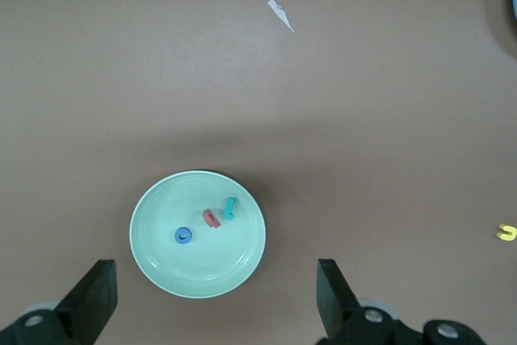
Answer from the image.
1. to reach the mint-green plate at <204, 268> the gripper should move how much each direction in its frame
Left by 4.4cm, down by 16.8cm and forward by 34.4cm
